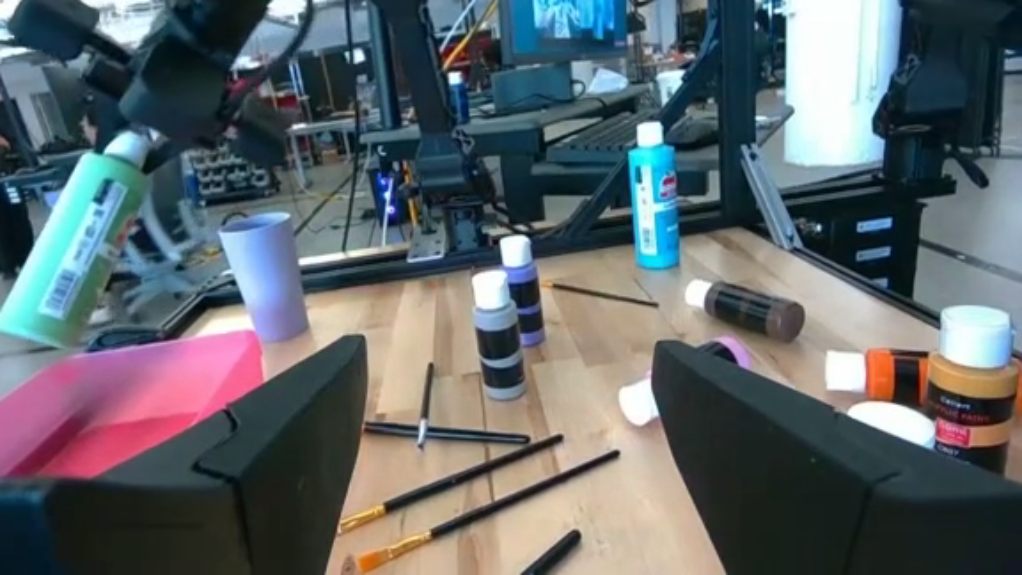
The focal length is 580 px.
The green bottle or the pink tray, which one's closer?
the green bottle

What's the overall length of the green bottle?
about 0.165 m

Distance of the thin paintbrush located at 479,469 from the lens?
about 0.369 m

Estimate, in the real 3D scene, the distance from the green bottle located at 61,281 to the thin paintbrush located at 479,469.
about 0.323 m

